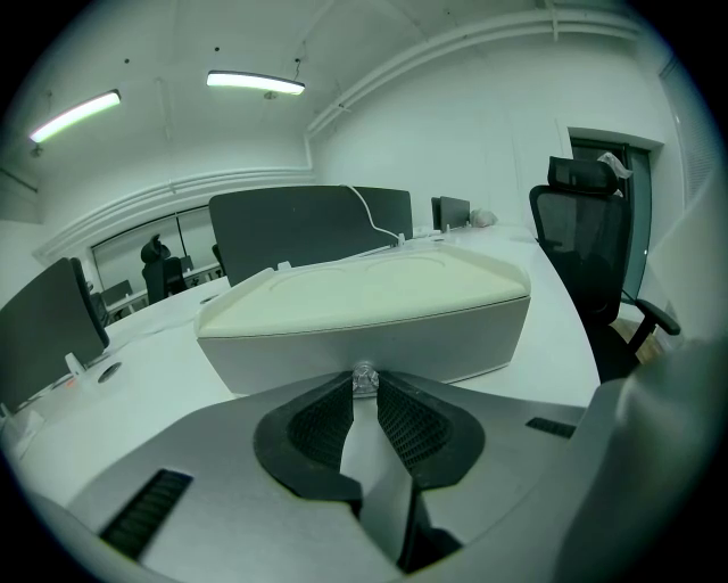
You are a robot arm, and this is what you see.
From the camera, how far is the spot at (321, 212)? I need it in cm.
48.3 cm
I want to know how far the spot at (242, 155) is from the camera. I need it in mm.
2156 mm
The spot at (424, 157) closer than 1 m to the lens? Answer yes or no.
No
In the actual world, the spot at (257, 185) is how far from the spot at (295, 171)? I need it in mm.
724 mm
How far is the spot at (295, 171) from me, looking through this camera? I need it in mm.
2634 mm
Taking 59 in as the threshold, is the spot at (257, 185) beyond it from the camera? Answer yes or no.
Yes
